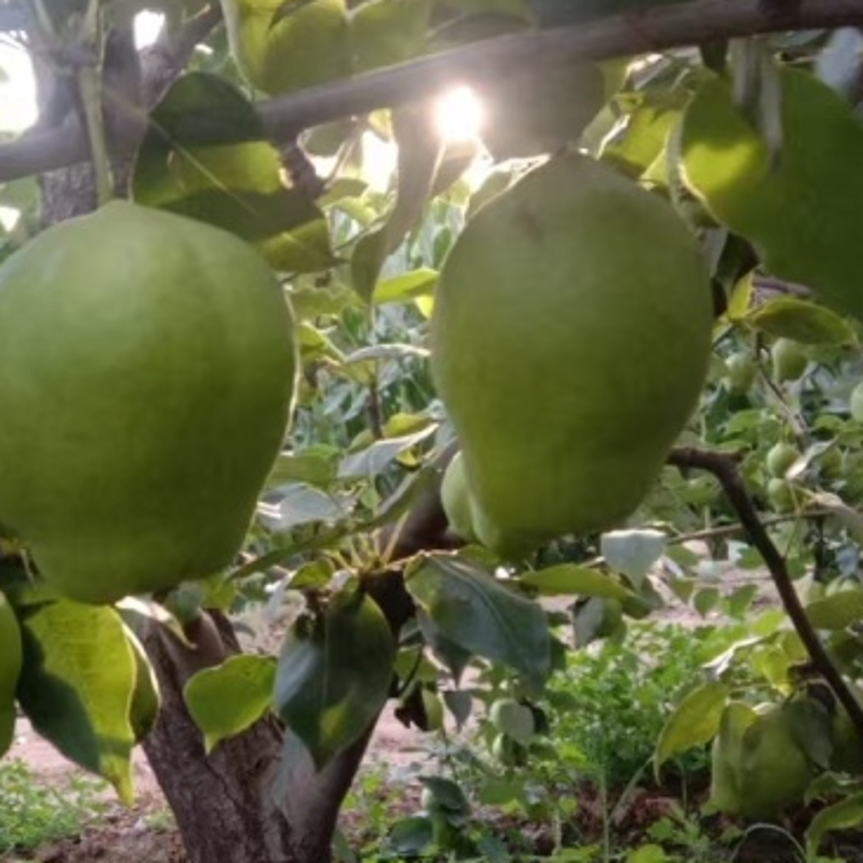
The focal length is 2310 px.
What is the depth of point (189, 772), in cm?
158.9
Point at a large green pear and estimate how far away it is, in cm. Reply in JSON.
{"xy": [123, 399], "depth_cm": 61.0}
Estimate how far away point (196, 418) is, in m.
0.618
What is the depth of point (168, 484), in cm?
62.9
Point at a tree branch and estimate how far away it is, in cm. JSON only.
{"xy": [317, 107], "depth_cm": 66.3}
